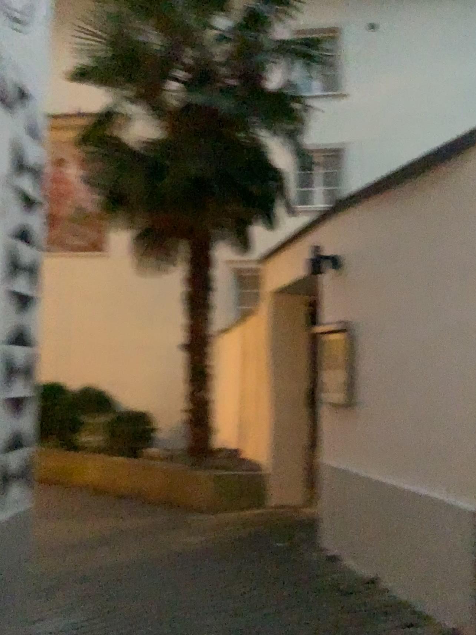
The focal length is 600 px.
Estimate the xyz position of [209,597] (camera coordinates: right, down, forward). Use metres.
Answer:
(-0.17, 1.63, 3.45)

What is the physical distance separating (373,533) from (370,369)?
1.00 m

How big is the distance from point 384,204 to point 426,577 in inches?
86.4

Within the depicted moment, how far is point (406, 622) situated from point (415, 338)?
58.4 inches

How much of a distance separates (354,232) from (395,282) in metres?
0.66

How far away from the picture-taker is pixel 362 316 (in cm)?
396

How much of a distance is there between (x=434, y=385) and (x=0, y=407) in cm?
220

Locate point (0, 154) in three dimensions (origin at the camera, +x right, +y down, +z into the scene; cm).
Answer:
(-109, -74, 272)

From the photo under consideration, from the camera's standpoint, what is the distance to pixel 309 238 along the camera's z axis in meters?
4.80

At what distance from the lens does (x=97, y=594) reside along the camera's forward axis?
3.50 meters

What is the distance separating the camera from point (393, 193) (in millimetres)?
3740

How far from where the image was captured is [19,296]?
10.4 ft

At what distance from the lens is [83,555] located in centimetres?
430

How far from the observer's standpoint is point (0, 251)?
2.74m

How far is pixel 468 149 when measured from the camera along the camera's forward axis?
3.07m

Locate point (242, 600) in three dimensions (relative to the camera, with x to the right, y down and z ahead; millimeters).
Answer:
(27, 1618, 3390)

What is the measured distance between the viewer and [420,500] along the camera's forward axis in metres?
3.18

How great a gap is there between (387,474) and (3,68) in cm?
299
